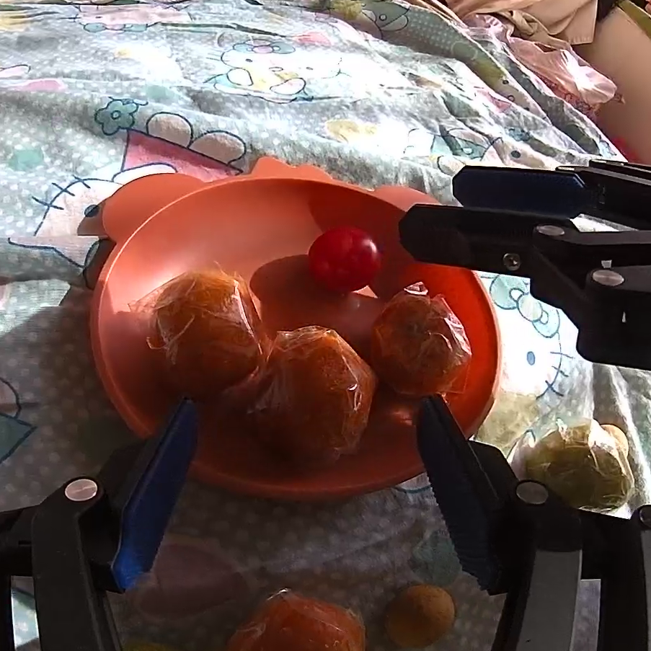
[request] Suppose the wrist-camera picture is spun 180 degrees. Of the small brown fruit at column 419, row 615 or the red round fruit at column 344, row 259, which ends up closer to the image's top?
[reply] The small brown fruit
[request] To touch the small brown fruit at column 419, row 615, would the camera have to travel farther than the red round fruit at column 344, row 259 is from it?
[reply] No
